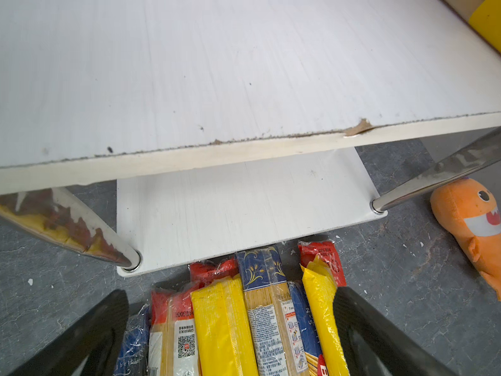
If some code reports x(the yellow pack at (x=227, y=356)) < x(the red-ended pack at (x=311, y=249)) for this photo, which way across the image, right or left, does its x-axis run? right
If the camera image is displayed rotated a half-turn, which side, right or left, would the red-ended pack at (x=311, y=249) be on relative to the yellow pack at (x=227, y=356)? left
